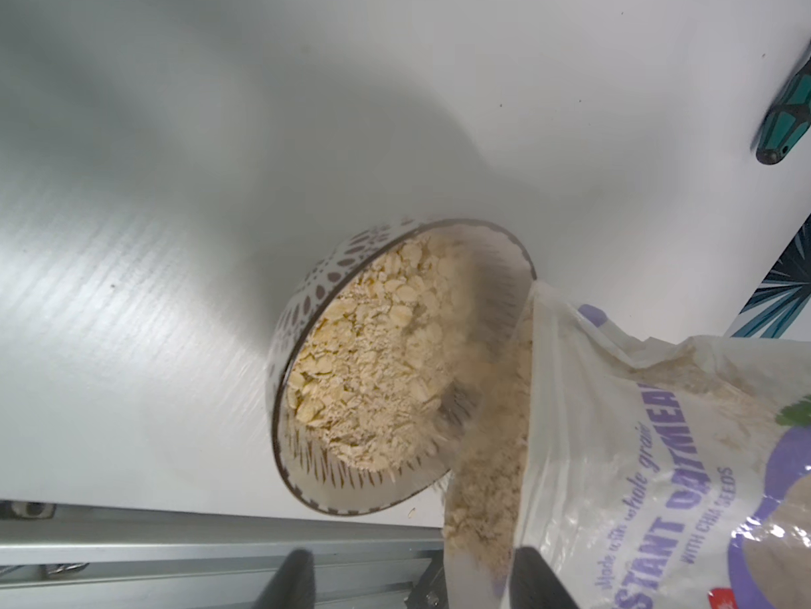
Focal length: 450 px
[request] Lateral shift needed to align the end effector with the small round bowl at (x=339, y=490)? (in centimetres)
[reply] Left: 2.7cm
[request] How far are the tips of the gripper jaws from the bag at (x=754, y=485)? (in centimetres)
[reply] 10.8cm
[request] Approach-axis distance from fingertips to the small round bowl at (x=339, y=490), please. (in centimetres)
[reply] 6.0cm
